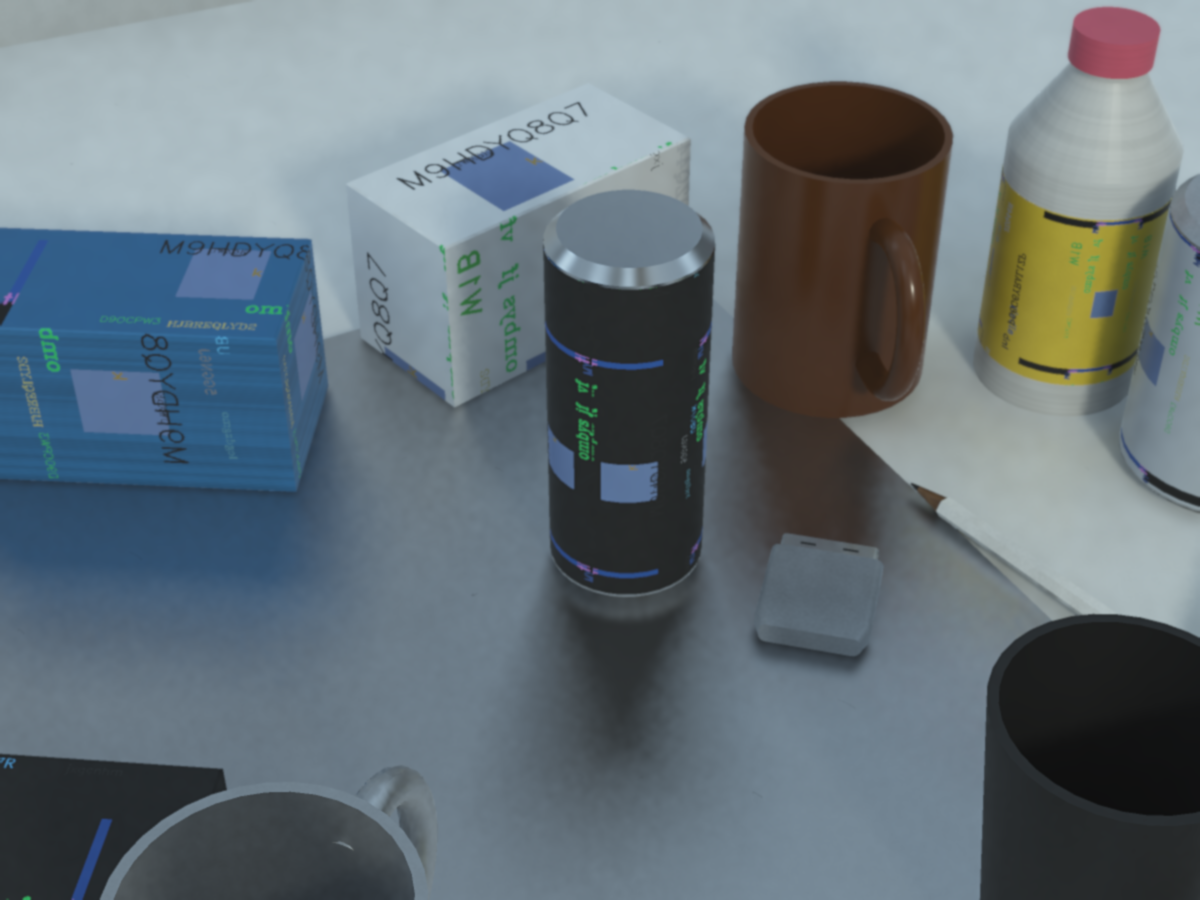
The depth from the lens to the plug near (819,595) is 63cm.
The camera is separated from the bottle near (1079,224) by 67cm.
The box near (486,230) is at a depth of 68cm.
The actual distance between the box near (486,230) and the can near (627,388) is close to 13cm.
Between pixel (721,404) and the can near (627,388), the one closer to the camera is the can near (627,388).
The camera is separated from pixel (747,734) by 59cm.
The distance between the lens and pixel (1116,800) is 51cm.
